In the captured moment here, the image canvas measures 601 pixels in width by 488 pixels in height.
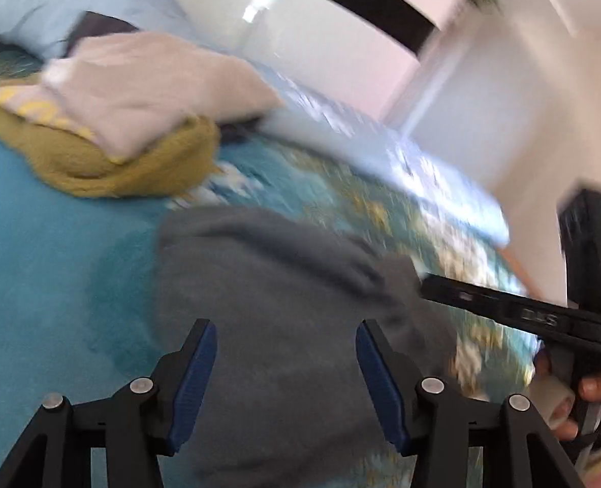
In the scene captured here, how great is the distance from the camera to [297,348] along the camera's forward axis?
0.711 feet

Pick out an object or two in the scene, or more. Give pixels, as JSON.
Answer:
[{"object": "grey garment", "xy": [285, 302]}]

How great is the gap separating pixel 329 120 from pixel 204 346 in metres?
0.756

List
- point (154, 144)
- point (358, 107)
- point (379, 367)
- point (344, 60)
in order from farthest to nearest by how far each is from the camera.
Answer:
1. point (358, 107)
2. point (344, 60)
3. point (154, 144)
4. point (379, 367)

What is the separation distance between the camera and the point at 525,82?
1.985 meters

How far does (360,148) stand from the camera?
71.7 cm

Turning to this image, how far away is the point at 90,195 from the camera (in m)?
0.245

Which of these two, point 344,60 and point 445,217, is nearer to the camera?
point 445,217

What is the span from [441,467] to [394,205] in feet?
2.195

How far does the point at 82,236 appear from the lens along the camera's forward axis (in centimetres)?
21.6

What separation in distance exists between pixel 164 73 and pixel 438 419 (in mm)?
441

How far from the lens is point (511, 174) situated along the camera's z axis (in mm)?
2107

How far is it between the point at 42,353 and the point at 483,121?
3234 mm

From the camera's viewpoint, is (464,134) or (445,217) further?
(464,134)

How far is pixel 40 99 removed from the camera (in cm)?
22.8

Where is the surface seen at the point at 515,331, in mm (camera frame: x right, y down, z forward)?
(447, 179, 517)

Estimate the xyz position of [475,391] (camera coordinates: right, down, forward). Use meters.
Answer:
(0.216, 0.178, 0.308)

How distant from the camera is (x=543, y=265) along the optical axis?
1.715 metres
